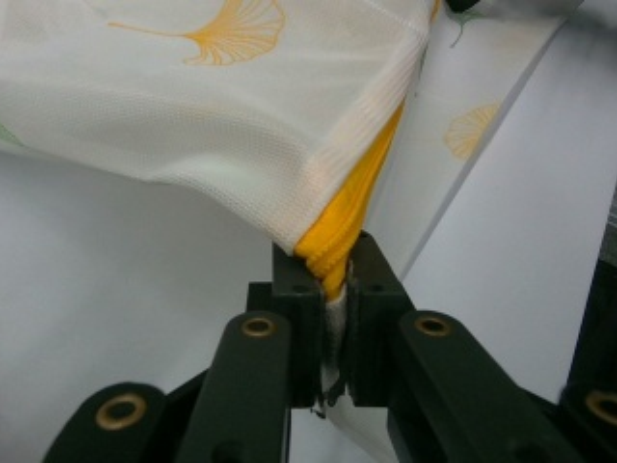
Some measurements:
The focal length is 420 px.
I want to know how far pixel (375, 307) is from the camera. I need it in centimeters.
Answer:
7.8 cm
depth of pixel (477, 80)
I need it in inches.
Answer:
11.3 in
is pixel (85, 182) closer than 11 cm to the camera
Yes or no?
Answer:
no
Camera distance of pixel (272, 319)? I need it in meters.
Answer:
0.074 m
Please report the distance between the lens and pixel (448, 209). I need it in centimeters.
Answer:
22.1 cm
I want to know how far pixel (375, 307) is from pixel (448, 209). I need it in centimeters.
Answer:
15.8 cm
